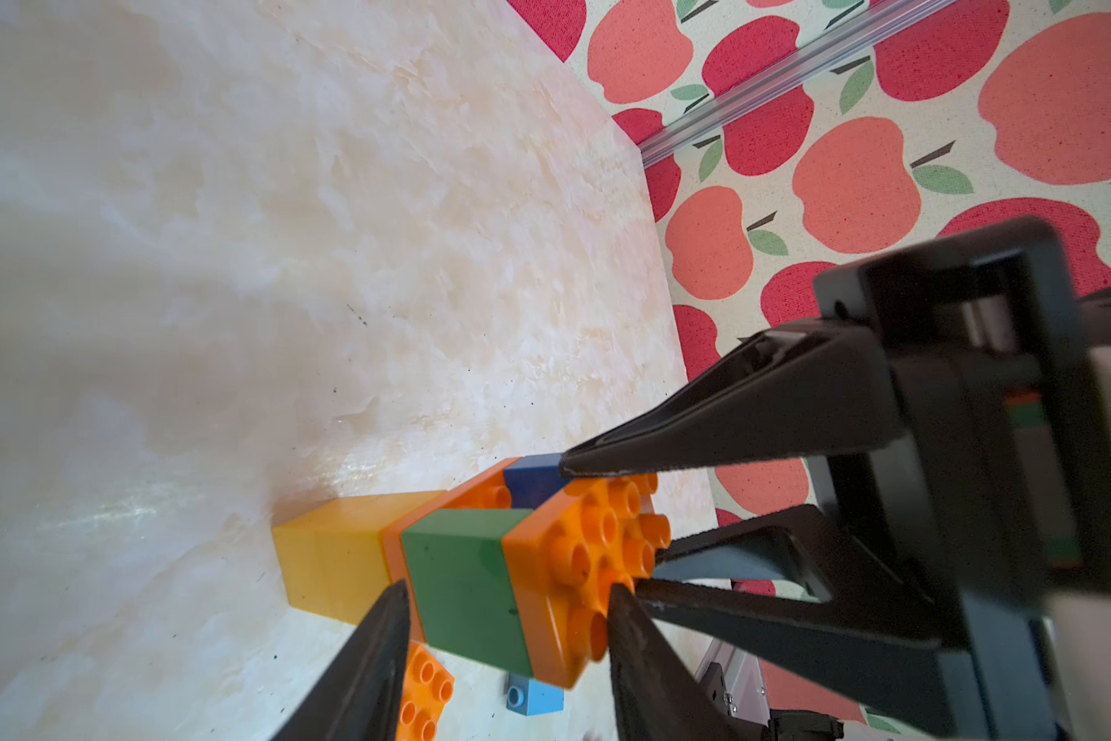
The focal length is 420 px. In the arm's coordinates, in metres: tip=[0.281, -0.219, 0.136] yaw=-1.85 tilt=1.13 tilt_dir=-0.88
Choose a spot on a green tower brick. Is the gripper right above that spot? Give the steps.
Green tower brick: pixel (468, 594)
Where the gripper would land: (443, 593)
Error right in the image ≈ 0.003 m
Error up in the image ≈ 0.000 m
Image right, in the arm's axes = (cos(yaw), sin(yaw)) = (cos(-1.85), sin(-1.85)) = (-0.276, -0.961)
Image up, in the arm's axes = (-sin(yaw), cos(yaw)) = (0.961, -0.276)
Move = error right * image right + error up * image up = 0.003 * (-0.276, -0.961) + 0.000 * (0.961, -0.276) = (-0.001, -0.003) m
New position = tip + move = (0.281, -0.219) + (-0.001, -0.003) = (0.280, -0.222) m
Distance to move = sqrt((-0.001)^2 + (-0.003)^2) = 0.003 m
Lined up (within 0.02 m)? 0.003 < 0.02, so yes
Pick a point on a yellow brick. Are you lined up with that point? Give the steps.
Yellow brick: pixel (332, 561)
Where the gripper would land: (443, 593)
Error right in the image ≈ 0.002 m
Error up in the image ≈ 0.006 m
Image right, in the arm's axes = (cos(yaw), sin(yaw)) = (cos(-1.85), sin(-1.85)) = (-0.276, -0.961)
Image up, in the arm's axes = (-sin(yaw), cos(yaw)) = (0.961, -0.276)
Move = error right * image right + error up * image up = 0.002 * (-0.276, -0.961) + 0.006 * (0.961, -0.276) = (0.005, -0.004) m
New position = tip + move = (0.281, -0.219) + (0.005, -0.004) = (0.286, -0.223) m
Distance to move = sqrt(0.005^2 + (-0.004)^2) = 0.006 m
Lined up (within 0.02 m)? 0.006 < 0.02, so yes
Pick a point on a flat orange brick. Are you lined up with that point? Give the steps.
Flat orange brick: pixel (481, 494)
Where the gripper would land: (443, 593)
Error right in the image ≈ 0.028 m
Error up in the image ≈ 0.026 m
Image right, in the arm's axes = (cos(yaw), sin(yaw)) = (cos(-1.85), sin(-1.85)) = (-0.276, -0.961)
Image up, in the arm's axes = (-sin(yaw), cos(yaw)) = (0.961, -0.276)
Move = error right * image right + error up * image up = 0.028 * (-0.276, -0.961) + 0.026 * (0.961, -0.276) = (0.017, -0.034) m
New position = tip + move = (0.281, -0.219) + (0.017, -0.034) = (0.298, -0.253) m
Distance to move = sqrt(0.017^2 + (-0.034)^2) = 0.038 m
Lined up (within 0.02 m)? 0.038 >= 0.02, so no
